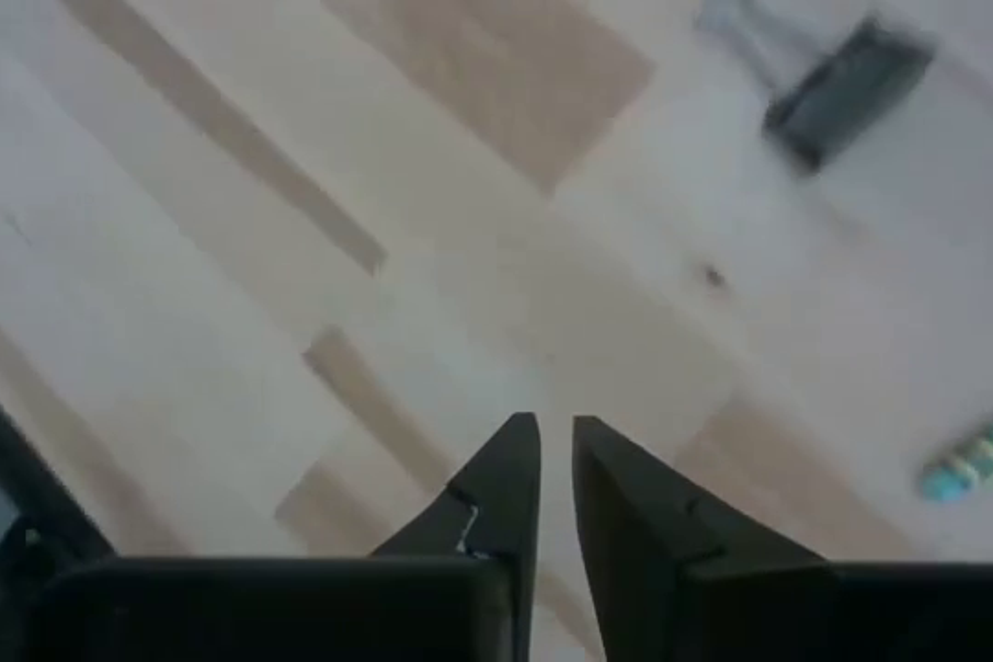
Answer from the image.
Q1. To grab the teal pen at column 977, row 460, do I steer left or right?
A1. right

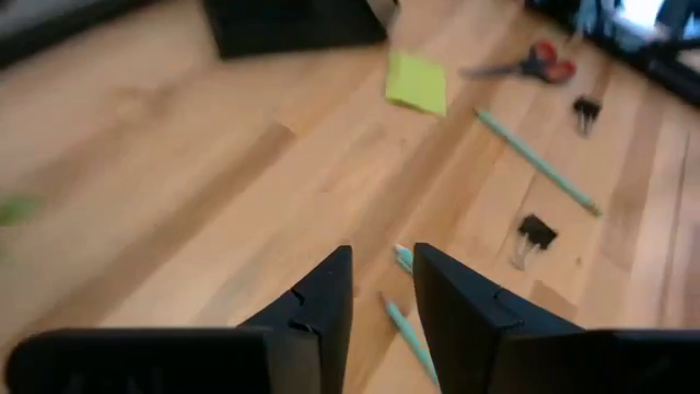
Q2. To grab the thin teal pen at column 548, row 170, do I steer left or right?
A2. right

